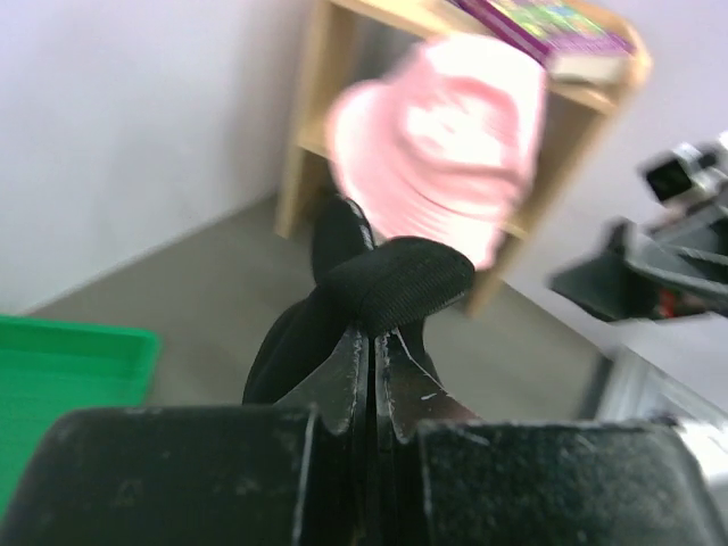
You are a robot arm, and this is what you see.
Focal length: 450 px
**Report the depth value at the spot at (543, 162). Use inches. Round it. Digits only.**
27

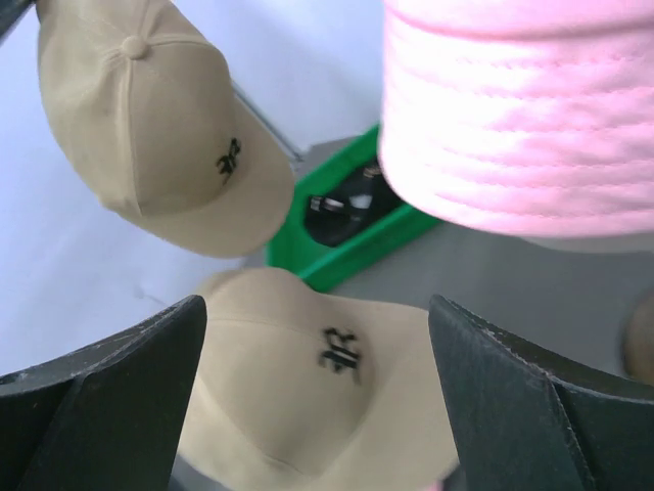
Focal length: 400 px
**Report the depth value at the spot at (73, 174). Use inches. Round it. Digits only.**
28

